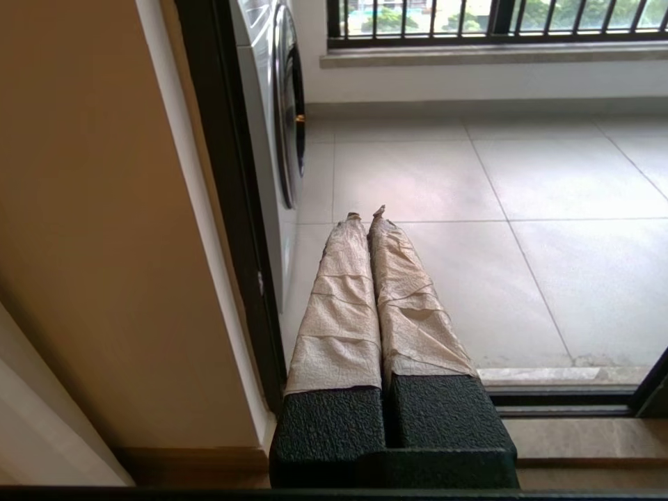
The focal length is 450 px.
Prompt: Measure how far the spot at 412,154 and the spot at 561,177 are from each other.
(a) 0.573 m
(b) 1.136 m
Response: (a)

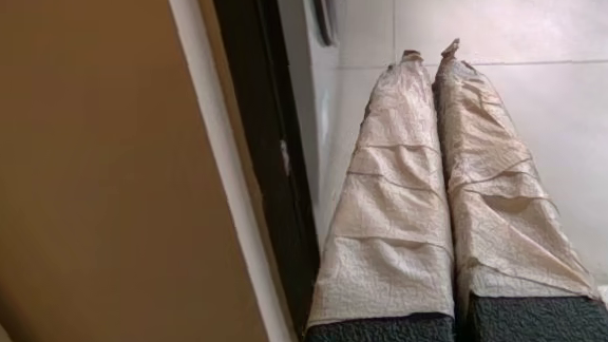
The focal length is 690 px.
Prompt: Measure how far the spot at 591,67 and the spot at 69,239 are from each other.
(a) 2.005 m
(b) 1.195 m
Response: (b)

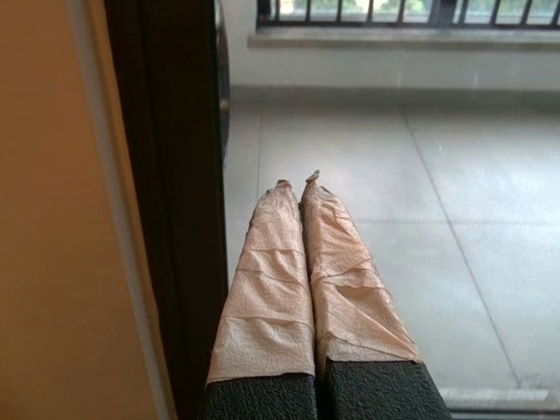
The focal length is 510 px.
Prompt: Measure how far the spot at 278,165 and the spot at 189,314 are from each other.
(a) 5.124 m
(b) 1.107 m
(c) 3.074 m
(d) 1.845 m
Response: (b)

